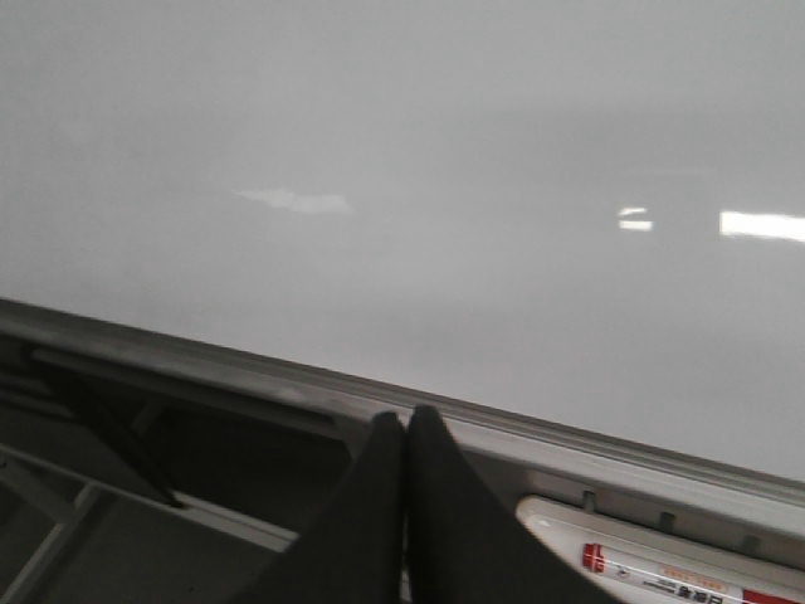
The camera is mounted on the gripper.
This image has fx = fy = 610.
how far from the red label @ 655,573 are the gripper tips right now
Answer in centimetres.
approximately 29.0cm
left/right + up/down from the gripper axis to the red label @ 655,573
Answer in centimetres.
right by 13.8cm, then down by 19.5cm
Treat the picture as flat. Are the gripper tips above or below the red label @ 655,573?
above
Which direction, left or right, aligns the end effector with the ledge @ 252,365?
left
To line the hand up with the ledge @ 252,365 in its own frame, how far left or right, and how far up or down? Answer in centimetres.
left by 7.1cm, then down by 6.4cm
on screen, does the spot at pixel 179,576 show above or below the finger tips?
below
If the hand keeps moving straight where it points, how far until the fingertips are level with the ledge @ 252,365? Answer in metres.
approximately 0.159m
